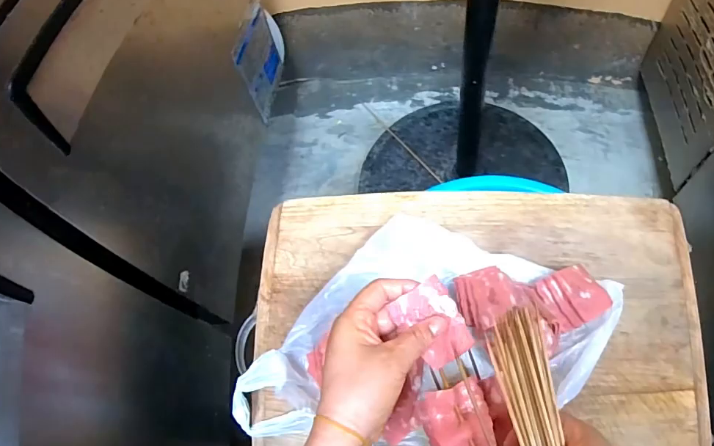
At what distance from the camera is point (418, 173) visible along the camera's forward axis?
894mm

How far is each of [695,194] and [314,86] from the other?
0.856 meters

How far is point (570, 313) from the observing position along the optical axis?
1.323 feet

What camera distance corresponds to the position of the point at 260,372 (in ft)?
1.338

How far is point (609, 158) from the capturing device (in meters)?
0.912

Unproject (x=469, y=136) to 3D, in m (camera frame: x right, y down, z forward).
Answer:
(0.179, -0.148, 0.733)

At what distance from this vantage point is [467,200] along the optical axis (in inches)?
19.31

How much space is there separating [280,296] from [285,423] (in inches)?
5.30

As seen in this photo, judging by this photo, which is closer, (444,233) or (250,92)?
(444,233)

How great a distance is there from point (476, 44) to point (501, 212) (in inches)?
8.83

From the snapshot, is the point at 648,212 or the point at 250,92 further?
the point at 250,92

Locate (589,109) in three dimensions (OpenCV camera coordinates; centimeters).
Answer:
(53.2, -29.7, 96.7)

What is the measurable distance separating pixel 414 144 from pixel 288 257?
1.644 feet

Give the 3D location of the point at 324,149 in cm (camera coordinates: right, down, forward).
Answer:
(-8.0, -16.4, 101.4)

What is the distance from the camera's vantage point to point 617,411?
362 millimetres

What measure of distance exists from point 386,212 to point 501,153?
1.629 feet

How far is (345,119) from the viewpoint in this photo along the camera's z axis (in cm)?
104.8

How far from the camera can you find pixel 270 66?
84.3 cm

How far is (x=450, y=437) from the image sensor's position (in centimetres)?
31.1

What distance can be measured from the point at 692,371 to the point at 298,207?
1.581 feet
